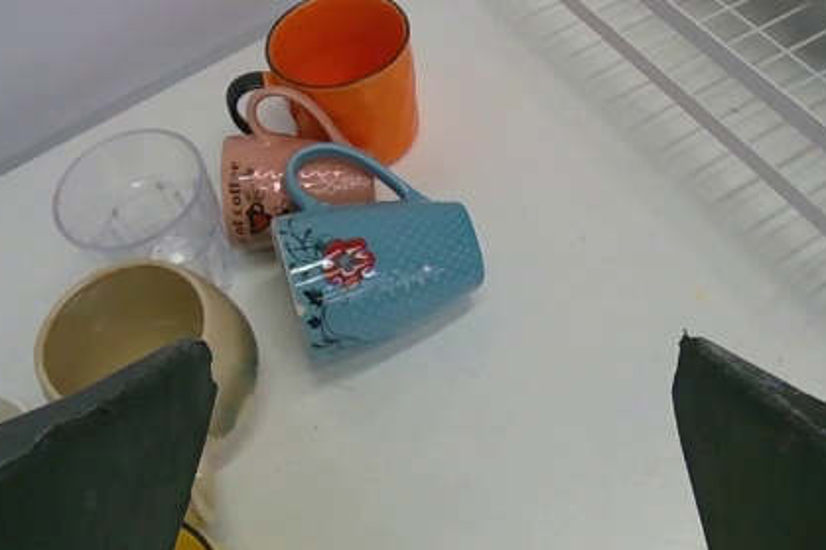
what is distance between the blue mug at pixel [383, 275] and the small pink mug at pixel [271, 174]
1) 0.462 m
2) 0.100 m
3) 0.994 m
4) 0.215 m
2
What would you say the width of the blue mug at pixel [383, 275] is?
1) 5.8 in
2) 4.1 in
2
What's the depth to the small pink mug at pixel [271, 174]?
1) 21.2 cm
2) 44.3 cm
2
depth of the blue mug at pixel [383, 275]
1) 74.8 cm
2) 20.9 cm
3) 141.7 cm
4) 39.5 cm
4
